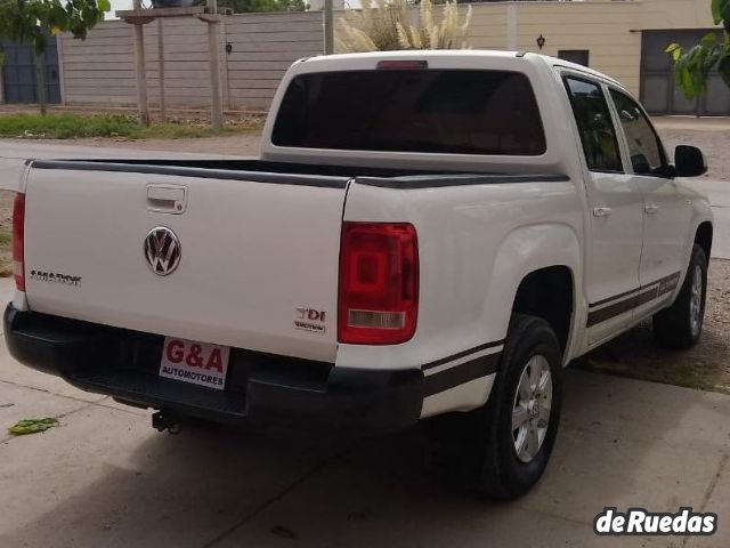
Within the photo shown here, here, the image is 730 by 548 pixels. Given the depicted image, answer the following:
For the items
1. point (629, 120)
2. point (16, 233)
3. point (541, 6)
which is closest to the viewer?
point (16, 233)

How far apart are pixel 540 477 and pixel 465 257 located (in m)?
1.32

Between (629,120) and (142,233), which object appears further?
(629,120)

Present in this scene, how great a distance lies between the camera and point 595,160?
471 cm

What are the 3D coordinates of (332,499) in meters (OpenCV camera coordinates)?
(-0.14, 0.98, 3.99)

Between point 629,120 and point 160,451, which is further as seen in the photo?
point 629,120

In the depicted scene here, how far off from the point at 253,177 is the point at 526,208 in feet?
3.94

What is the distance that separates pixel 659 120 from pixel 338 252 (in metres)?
26.7

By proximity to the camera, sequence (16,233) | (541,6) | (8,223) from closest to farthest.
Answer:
1. (16,233)
2. (8,223)
3. (541,6)

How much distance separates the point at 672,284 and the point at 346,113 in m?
2.36

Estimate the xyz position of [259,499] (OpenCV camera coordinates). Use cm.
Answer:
(-46, 98, 398)

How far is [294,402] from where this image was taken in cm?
312

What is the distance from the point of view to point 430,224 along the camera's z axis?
3.15 m

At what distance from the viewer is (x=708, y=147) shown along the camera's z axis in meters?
20.8

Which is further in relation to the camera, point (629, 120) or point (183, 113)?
point (183, 113)

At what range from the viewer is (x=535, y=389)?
13.3 ft

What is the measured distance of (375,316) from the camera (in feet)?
10.1

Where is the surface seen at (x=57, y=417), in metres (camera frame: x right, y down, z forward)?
(-1.65, 0.77, 4.93)

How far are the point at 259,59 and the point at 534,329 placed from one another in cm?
2786

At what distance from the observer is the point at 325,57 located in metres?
5.01

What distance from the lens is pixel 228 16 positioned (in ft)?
98.2

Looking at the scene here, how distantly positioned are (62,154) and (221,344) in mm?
18829

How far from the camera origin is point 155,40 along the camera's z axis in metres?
33.2
